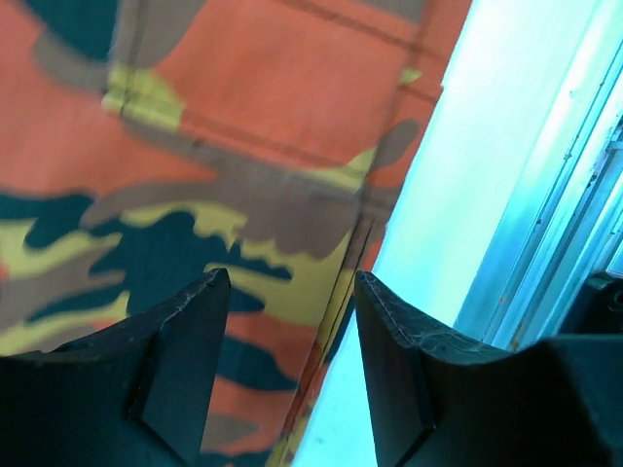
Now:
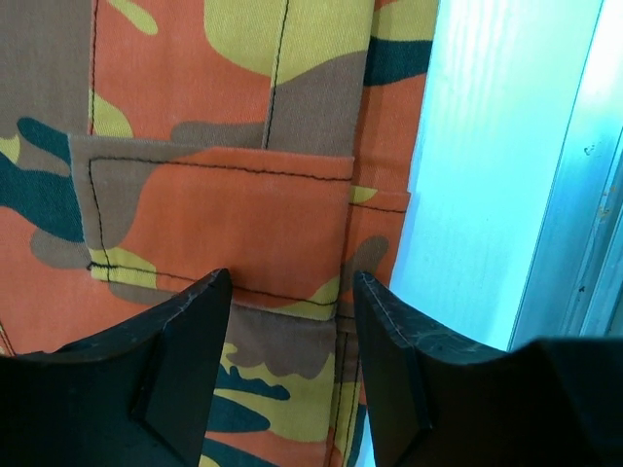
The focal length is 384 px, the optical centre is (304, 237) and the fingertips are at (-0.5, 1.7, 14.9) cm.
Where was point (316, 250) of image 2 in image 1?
[364, 112]
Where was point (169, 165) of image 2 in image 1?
out of view
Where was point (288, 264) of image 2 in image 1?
[333, 122]
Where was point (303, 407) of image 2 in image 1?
[303, 291]
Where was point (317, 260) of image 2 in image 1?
[362, 123]
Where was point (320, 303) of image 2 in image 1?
[352, 173]
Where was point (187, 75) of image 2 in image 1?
out of view
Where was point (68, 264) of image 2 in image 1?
[77, 81]
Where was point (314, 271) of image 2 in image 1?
[357, 135]
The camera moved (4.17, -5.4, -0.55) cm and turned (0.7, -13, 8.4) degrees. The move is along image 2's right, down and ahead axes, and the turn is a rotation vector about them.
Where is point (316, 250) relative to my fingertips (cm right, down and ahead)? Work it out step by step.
Match in image 1: (364, 112)
Lens distortion: small
Corrected for the turn = (364, 112) rotated by (-0.7, 13, -8.4) degrees = (437, 96)
Disparity in y = 96 - 250 = -154 px
Pixels from centre = 96 - 237 = -141 px
Depth = (focal length · move down - pixels from centre · move ahead) / disparity = (384 · (-5.4) - (-141) · (-0.55)) / (-154) = (-2073.6 - 77.55) / (-154) = -2151.15 / (-154) = 14.0 cm
Right of the camera = (x - centre x) · depth / focal length = (316 - 304) · 14.0 / 384 = 0.4 cm
Down from the camera = (y - centre y) · depth / focal length = (250 - 237) · 14.0 / 384 = 0.5 cm
Offset = (right, down, depth) - fingertips = (0.4, 0.5, 14.0) - (-0.5, 1.7, 14.9) = (0.9, -1.2, -0.9) cm
Is that point where the fingertips would close? maybe
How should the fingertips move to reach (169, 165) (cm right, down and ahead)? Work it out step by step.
Match in image 1: out of view, so can't triangulate
Depth by eye ≈ 14.3 cm
Right of the camera = (x - centre x) · depth / focal length = (169 - 304) · 14.3 / 384 = -5.0 cm
Down from the camera = (y - centre y) · depth / focal length = (165 - 237) · 14.3 / 384 = -2.7 cm
Offset = (right, down, depth) - fingertips = (-5.0, -2.7, 14.3) - (-0.5, 1.7, 14.9) = (-4.5, -4.4, -0.6) cm
Is that point where the fingertips would close? no
